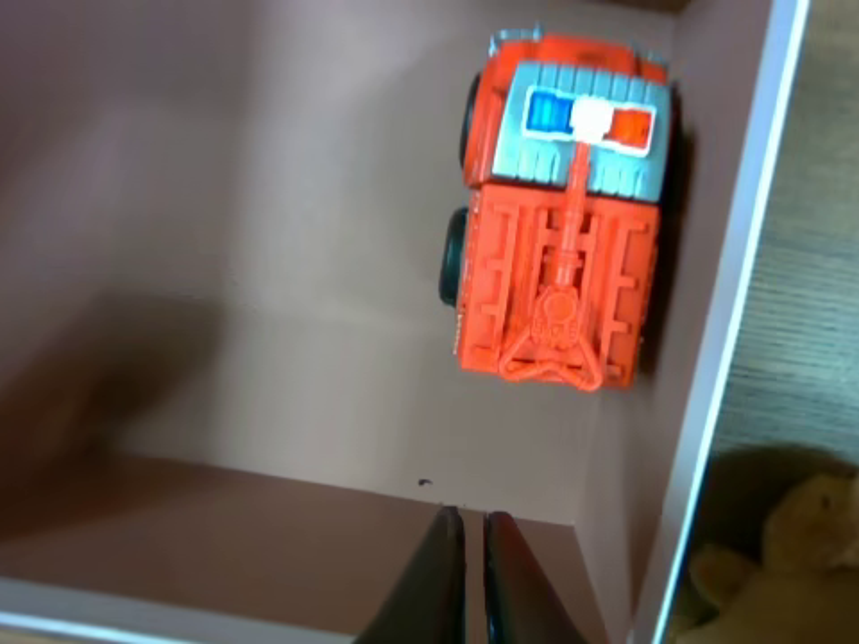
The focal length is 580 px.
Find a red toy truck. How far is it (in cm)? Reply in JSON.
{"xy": [568, 124], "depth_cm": 13.7}
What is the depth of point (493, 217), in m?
0.143
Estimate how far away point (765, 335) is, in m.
0.214
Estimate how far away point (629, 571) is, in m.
0.148
